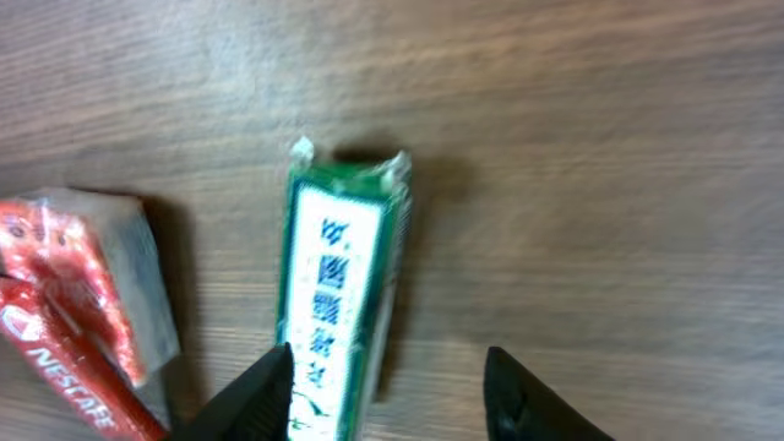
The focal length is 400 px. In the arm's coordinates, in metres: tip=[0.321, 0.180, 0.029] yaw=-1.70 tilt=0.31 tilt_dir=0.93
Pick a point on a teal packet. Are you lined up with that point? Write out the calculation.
Teal packet: at (347, 197)
Going straight down, the gripper lands at: (422, 291)
Error right in the image: about -0.013 m
Error up in the image: about 0.039 m
Image right, in the arm's axes = (cos(yaw), sin(yaw)) = (cos(-1.70), sin(-1.70)) = (-0.129, -0.992)
Image up, in the arm's axes = (-sin(yaw), cos(yaw)) = (0.992, -0.129)
Move = error right * image right + error up * image up = -0.013 * (-0.129, -0.992) + 0.039 * (0.992, -0.129) = (0.040, 0.008) m
New position = tip + move = (0.321, 0.180) + (0.040, 0.008) = (0.361, 0.188) m
Distance to move = sqrt(0.040^2 + 0.008^2) = 0.041 m
Lined up (within 0.02 m)? 0.041 >= 0.02, so no
